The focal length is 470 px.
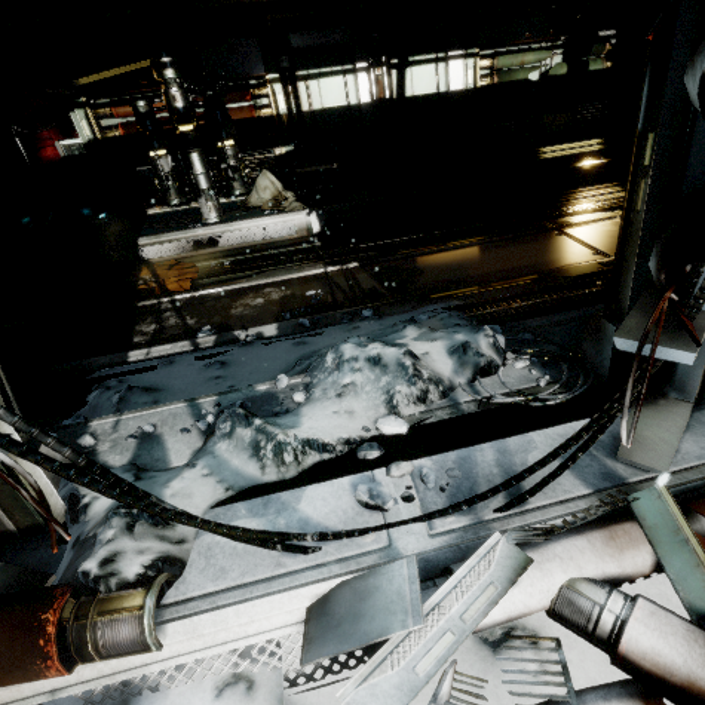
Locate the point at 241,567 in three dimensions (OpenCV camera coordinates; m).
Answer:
(-0.52, 1.03, 2.28)

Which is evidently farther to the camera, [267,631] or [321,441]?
[321,441]

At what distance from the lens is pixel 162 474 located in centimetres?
295

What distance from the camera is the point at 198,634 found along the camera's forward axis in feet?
6.89

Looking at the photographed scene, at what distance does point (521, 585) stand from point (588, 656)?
1.40ft

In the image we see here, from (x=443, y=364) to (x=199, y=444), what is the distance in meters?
1.72

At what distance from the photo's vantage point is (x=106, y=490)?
194 cm

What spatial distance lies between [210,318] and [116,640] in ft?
14.6

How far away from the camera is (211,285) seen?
6966 millimetres

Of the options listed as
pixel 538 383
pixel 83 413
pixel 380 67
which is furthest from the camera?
pixel 380 67

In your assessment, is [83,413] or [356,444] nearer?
[356,444]

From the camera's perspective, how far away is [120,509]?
2.38 meters

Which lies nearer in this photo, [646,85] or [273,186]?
[646,85]

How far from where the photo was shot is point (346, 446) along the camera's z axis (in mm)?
2872

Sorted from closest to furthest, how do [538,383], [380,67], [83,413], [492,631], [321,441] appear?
[492,631], [321,441], [538,383], [83,413], [380,67]

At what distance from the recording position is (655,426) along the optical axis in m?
2.48

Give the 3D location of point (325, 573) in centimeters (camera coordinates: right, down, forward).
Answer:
(-12, 102, 217)

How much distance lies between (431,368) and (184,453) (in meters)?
1.70

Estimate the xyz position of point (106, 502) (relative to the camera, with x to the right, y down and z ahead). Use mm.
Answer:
(-1321, 818, 2679)

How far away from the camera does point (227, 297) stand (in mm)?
6598

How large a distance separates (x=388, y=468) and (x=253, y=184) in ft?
28.4

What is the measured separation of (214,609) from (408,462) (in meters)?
1.18

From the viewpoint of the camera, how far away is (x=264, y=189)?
9177 mm
